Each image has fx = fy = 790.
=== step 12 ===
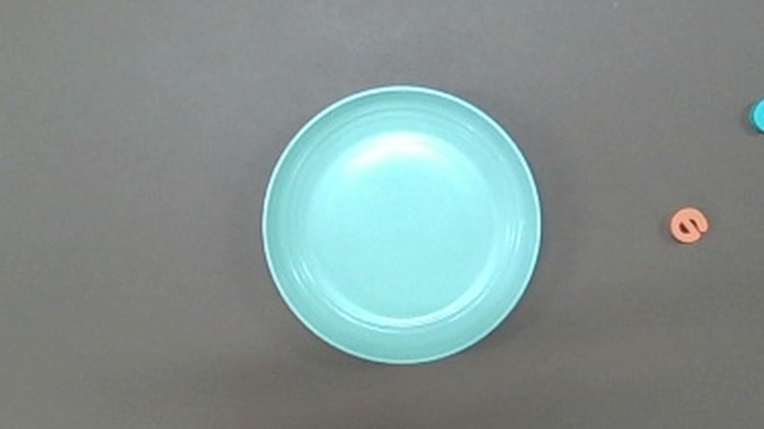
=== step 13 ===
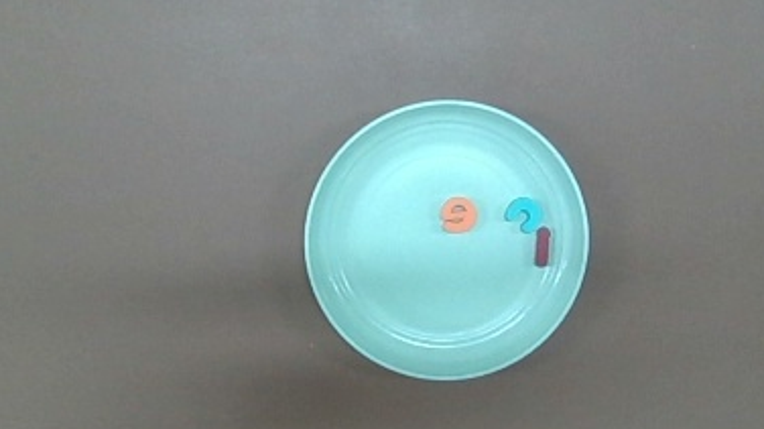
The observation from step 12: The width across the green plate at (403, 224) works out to 19.8 cm.
